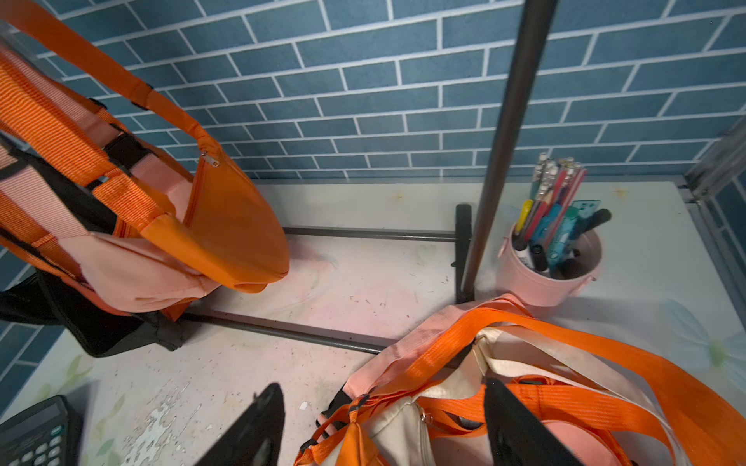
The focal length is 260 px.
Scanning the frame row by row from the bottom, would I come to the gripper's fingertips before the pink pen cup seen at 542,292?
yes
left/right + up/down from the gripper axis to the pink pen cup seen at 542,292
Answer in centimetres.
19.4 to the right, 10.0 down
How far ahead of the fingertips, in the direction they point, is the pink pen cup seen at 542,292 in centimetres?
19.1
